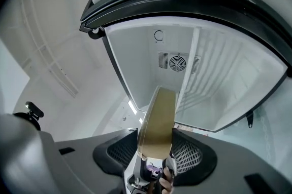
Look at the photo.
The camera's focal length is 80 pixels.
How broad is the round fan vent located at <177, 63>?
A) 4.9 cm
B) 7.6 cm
B)
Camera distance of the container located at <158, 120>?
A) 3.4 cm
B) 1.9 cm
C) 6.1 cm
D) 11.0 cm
D)
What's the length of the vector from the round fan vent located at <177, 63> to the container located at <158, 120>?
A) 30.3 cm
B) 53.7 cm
A)
